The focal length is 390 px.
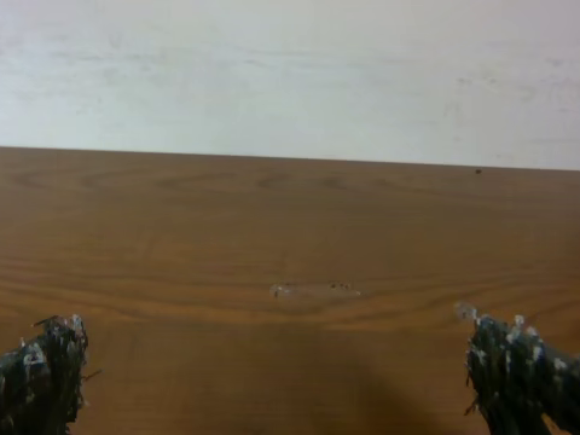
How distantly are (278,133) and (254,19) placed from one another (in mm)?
158

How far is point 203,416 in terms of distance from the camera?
250mm

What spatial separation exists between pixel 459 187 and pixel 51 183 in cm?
55.6

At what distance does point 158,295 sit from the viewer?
0.340 m

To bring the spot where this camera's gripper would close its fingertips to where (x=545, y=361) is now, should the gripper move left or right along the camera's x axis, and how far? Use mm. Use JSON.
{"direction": "right", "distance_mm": 52}

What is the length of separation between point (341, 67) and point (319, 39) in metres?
0.048

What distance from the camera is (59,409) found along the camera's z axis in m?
0.083

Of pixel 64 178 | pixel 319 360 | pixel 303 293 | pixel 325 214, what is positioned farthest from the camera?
pixel 64 178

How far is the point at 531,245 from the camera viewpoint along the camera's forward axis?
1.480ft

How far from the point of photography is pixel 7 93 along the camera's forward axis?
548 mm

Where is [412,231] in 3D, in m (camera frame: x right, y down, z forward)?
(0.140, 0.016, 0.458)

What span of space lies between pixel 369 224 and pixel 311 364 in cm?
21.4

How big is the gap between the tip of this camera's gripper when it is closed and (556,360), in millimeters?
59

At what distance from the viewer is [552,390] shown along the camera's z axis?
71 millimetres

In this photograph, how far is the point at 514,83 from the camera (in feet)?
1.864

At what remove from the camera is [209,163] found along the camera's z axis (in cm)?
57.7

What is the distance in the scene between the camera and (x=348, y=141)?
23.65 inches

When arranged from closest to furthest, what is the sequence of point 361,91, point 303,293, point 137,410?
point 137,410 → point 303,293 → point 361,91

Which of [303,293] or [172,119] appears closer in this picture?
[303,293]

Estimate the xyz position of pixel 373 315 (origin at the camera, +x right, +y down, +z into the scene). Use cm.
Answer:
(7.1, 8.4, 34.0)

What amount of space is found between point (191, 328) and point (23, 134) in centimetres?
47.9

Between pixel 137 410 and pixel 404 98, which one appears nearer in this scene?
pixel 137 410

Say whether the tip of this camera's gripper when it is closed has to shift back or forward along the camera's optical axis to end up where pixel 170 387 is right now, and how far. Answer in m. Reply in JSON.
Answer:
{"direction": "forward", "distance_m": 0.171}

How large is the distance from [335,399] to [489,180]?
0.454m

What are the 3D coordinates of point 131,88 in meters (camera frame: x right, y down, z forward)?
(-0.230, -0.186, 0.552)

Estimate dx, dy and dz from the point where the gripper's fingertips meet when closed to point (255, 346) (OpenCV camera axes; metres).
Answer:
(-0.021, 0.065, 0.206)
